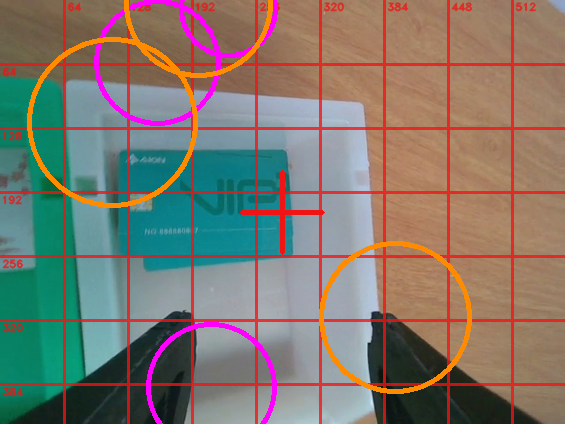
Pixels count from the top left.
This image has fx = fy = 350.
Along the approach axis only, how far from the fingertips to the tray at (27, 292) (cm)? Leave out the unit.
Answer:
6.0
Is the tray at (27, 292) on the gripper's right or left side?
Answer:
left
